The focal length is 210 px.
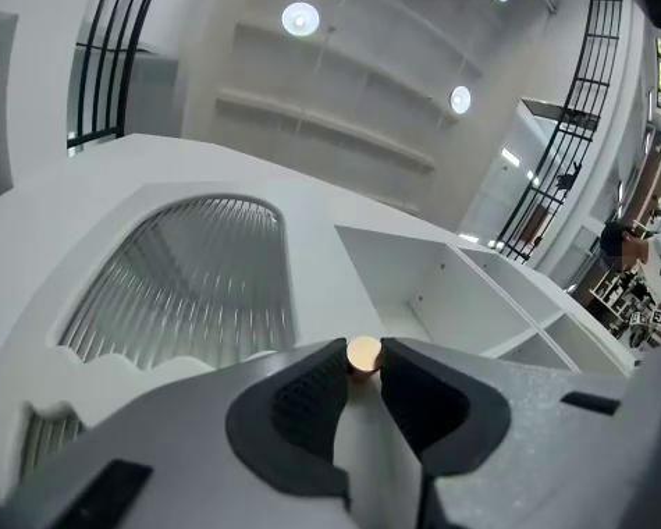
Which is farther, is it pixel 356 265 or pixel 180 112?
pixel 180 112

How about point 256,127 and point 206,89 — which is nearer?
point 206,89

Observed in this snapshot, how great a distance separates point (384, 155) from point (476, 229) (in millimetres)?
3357

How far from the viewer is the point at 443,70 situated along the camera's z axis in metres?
2.96

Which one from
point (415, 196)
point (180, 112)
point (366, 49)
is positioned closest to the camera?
point (180, 112)

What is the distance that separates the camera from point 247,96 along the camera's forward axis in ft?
10.07

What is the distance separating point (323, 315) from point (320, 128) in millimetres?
4459

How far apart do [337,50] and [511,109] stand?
404.6 cm

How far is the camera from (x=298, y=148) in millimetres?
3869

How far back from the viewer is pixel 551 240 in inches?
95.05

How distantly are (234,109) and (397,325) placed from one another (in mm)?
4464

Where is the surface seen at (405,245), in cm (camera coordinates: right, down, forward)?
(17.9, -4.3, 47.8)

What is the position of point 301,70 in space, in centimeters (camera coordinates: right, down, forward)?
(-65.0, -347.0, 289.1)

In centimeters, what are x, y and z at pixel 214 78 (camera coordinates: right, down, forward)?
(-209.2, -304.5, 258.6)

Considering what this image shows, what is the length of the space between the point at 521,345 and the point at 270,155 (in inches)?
179.81

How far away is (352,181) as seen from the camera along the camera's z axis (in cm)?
456.8

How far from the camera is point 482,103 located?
10.841 feet

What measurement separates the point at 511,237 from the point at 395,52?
4.45 meters

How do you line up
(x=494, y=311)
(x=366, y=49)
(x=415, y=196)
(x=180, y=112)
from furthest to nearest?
(x=415, y=196) > (x=366, y=49) > (x=180, y=112) > (x=494, y=311)

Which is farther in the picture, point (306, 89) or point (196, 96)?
point (306, 89)

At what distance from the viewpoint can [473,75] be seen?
118.19 inches

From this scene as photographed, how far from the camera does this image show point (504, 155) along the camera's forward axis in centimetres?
371.8

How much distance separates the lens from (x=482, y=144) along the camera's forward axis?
363.2 centimetres
